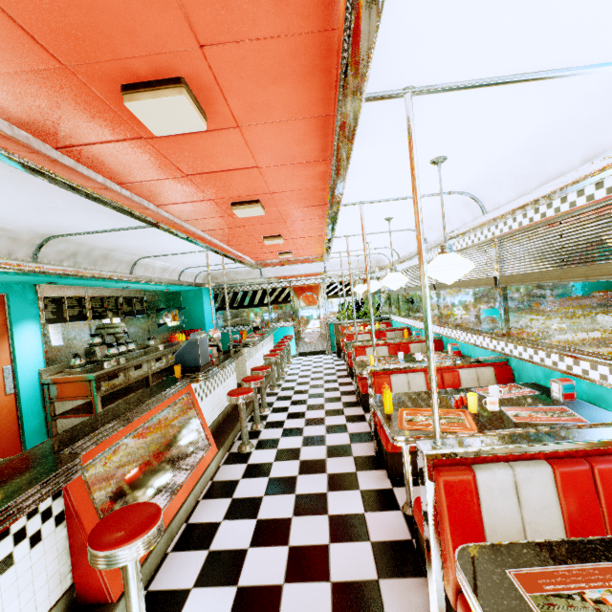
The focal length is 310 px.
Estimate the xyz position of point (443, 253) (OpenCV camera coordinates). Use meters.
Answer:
(1.20, -0.45, 2.67)

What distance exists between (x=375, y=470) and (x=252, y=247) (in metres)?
4.84

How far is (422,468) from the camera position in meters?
1.75

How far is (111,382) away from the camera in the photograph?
17.0ft

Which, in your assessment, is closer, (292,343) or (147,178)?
(147,178)

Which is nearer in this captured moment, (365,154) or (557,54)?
(557,54)

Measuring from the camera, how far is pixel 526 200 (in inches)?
114

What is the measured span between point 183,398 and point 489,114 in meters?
3.98

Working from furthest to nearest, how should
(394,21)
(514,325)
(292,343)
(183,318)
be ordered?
(292,343)
(183,318)
(514,325)
(394,21)

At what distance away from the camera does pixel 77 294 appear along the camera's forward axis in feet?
18.8

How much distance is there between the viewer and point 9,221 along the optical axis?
323cm

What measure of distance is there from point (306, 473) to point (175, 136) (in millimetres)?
3533

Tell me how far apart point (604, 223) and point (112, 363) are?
6.68 metres

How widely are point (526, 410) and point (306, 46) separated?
9.79ft

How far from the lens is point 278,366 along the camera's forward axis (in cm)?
767

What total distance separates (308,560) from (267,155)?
10.6ft

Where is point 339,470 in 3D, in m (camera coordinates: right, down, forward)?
(0.39, 1.90, 3.52)

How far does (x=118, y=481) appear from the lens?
7.80ft

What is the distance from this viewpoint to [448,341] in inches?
212

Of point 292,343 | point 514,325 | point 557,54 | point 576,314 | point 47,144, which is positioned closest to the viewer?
point 557,54

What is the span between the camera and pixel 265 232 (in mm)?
5332

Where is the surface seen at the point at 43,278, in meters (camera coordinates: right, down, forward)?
(-3.78, -0.39, 4.41)

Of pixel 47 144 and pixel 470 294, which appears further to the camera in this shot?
pixel 470 294
